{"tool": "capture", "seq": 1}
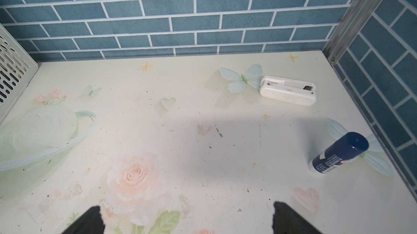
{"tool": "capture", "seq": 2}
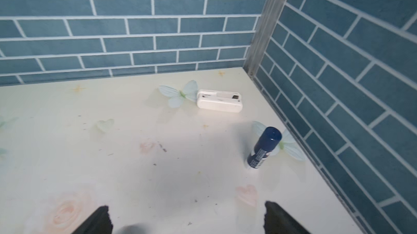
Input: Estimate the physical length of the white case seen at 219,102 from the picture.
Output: Looks like 10.5 cm.
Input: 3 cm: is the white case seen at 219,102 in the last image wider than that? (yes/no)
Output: Yes
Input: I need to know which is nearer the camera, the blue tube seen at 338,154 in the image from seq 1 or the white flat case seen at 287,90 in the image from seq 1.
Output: The nearer one is the blue tube.
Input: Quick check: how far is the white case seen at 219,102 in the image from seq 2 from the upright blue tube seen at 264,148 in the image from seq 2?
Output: 15.3 cm or so.
